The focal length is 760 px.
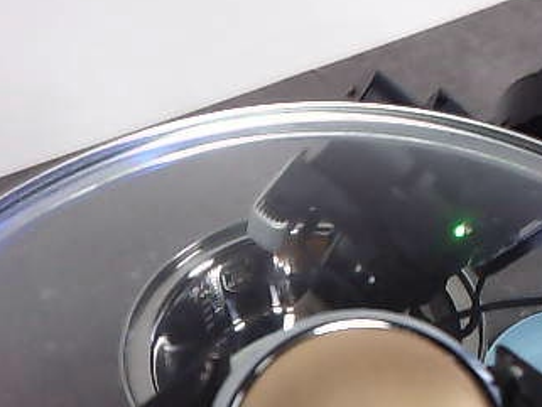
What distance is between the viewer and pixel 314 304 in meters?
0.21

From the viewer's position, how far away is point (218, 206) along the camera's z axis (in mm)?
203

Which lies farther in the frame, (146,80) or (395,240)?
(146,80)

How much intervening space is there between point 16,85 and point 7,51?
4.0 centimetres

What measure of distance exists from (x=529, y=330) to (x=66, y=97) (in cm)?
57.9

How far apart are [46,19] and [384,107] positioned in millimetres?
722

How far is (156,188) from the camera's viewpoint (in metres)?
0.20

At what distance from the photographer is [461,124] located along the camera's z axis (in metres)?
0.20

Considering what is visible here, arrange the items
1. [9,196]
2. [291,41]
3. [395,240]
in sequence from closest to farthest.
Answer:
[9,196] < [395,240] < [291,41]

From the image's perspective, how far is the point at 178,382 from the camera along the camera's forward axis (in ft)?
0.38

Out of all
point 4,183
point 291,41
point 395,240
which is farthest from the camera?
point 291,41

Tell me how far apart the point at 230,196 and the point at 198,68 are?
0.79 meters

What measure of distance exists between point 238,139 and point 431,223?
0.06 m

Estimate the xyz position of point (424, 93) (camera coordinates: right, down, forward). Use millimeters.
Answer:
(197, -142, 973)

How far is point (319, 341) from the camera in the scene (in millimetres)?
108

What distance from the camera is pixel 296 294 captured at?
0.693ft

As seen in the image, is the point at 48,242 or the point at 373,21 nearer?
the point at 48,242

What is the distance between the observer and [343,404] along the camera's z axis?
0.334ft

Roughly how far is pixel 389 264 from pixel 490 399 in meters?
0.11

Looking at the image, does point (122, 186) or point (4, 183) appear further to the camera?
point (4, 183)

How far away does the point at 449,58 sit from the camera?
3.410 ft

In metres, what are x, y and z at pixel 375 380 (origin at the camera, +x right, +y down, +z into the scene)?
(0.014, 0.024, 0.103)

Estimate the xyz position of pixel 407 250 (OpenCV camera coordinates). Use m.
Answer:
(0.039, 0.013, 0.213)
